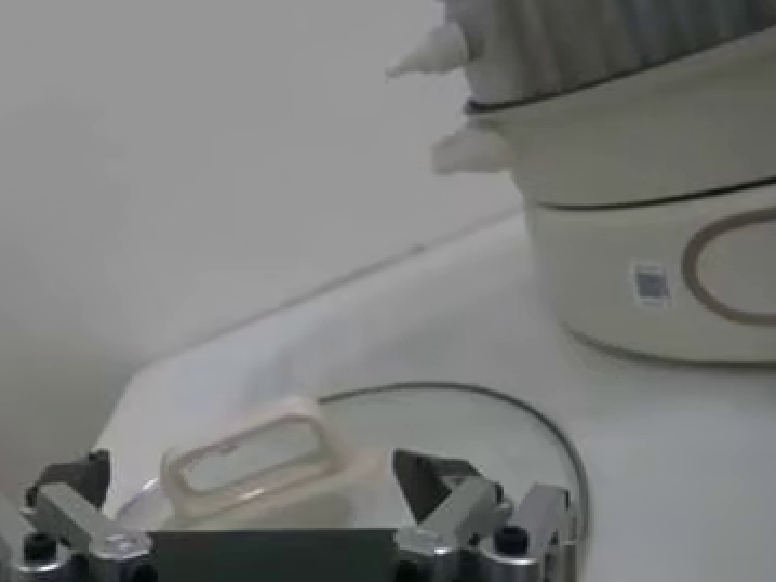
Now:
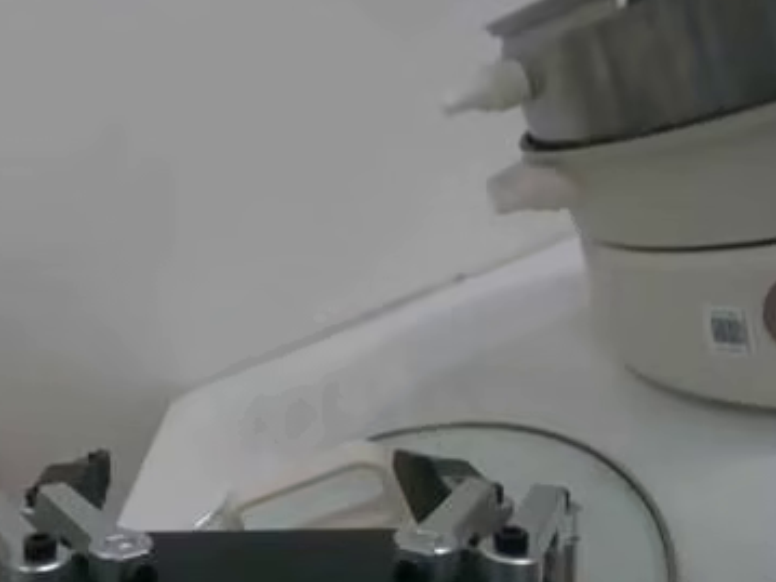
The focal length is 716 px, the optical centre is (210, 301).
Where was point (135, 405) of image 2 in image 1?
[98, 377]
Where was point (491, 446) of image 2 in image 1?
[436, 406]
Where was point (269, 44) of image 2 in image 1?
[230, 13]
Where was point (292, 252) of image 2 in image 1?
[254, 223]
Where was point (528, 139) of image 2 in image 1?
[471, 104]
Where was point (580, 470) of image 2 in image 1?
[517, 428]
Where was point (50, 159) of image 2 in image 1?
[11, 128]
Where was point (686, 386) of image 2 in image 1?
[617, 342]
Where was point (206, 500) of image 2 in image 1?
[159, 464]
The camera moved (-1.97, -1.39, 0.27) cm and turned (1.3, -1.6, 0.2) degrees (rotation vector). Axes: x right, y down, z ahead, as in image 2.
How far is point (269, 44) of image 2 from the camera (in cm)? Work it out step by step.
In image 1: (230, 13)
Lens distortion: small
With the camera's turn undone = (230, 13) rotated by (-1.3, 1.6, -0.2) degrees = (249, 31)
Disparity in x = 249 − 269 = -20 px
Pixels from centre = 249 − 210 = 39 px
Depth = (focal length × move right − pixels from centre × move ahead) / disparity = (716 × (-1.97) − 39 × 0.27) / (-20) = (-1410.52 − 10.53) / (-20) = -1421.05 / (-20) = 71.1 cm
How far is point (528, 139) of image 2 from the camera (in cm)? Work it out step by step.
In image 1: (471, 104)
Lens distortion: small
With the camera's turn undone = (471, 104) rotated by (-1.3, 1.6, -0.2) degrees = (492, 118)
Disparity in x = 492 − 528 = -36 px
Pixels from centre = 492 − 210 = 282 px
Depth = (focal length × move right − pixels from centre × move ahead) / disparity = (716 × (-1.97) − 282 × 0.27) / (-36) = (-1410.52 − 76.14) / (-36) = -1486.66 / (-36) = 41.3 cm
